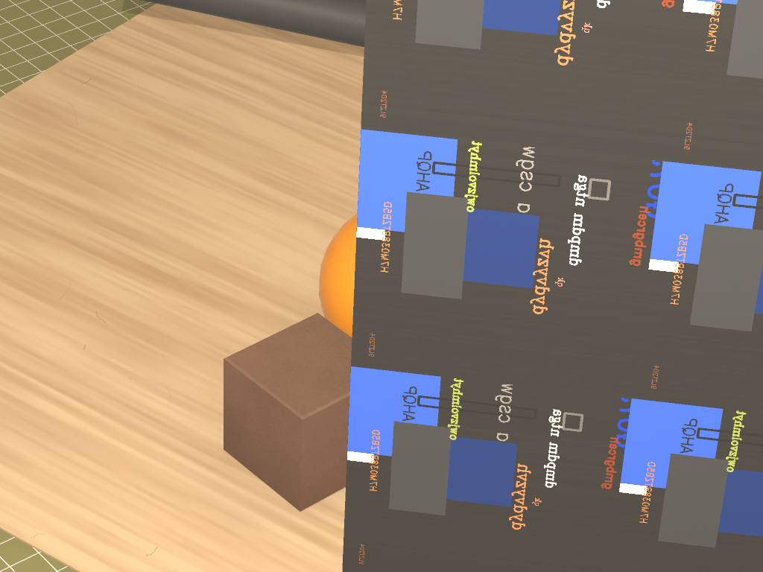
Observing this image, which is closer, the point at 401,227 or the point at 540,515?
the point at 401,227

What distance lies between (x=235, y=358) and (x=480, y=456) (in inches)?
6.55

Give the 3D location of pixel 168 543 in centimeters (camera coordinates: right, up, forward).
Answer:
(-7.4, -8.9, 82.6)

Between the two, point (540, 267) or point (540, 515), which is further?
point (540, 515)

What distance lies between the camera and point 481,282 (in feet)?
2.167

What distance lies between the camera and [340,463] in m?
0.843

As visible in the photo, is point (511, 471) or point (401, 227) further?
point (511, 471)

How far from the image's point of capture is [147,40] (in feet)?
3.612

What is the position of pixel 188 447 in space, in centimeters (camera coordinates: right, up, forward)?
(-7.0, -5.9, 86.8)

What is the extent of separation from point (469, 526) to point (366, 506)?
0.032 meters

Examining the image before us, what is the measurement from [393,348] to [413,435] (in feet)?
0.105

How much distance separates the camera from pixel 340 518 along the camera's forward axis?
0.840 meters

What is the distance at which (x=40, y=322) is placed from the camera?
3.034 ft

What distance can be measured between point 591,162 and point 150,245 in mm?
369

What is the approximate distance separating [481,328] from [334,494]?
0.196 meters

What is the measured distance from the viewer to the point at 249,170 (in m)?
1.016

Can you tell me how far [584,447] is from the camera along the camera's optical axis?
69.0 cm

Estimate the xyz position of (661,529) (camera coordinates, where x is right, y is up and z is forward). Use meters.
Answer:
(0.083, -0.072, 0.704)

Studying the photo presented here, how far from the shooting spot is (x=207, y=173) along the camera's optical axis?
1013 millimetres

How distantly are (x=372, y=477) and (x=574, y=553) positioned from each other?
0.214ft

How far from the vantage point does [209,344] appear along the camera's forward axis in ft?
3.010
